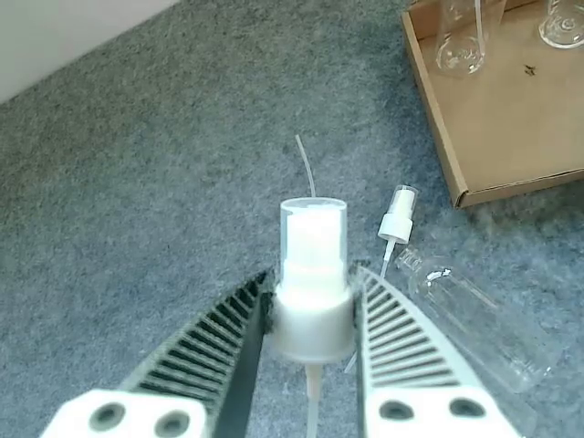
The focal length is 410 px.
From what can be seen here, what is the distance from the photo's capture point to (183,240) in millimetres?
369

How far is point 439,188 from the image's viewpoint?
1.039 feet

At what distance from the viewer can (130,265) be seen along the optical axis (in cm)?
37.8

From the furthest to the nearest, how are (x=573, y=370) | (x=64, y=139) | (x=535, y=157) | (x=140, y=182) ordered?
(x=64, y=139)
(x=140, y=182)
(x=535, y=157)
(x=573, y=370)

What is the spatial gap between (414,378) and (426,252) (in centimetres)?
23.6

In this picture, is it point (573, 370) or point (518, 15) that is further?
point (518, 15)

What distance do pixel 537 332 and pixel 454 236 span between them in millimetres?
82

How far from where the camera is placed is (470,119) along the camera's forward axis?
1.047ft

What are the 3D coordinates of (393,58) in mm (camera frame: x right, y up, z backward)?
(86, 134, -349)

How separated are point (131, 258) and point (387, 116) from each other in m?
0.26

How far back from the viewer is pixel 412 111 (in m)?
0.34

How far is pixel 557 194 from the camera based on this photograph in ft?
0.96

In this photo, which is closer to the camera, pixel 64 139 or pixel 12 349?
pixel 12 349

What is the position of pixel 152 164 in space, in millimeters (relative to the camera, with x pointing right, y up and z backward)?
(-133, 51, -395)

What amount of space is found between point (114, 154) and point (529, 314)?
384mm

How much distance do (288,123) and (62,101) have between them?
259 mm

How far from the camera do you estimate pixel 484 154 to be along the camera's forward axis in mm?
311

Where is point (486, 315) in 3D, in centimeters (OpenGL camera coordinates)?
(13.7, -6.8, -29.0)

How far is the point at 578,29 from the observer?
0.31 metres

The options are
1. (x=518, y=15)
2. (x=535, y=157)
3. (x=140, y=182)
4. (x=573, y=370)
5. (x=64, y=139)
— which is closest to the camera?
(x=573, y=370)

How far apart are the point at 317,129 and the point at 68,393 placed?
1.055 feet

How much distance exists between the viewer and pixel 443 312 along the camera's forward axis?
0.30 metres

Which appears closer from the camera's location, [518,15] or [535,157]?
[535,157]
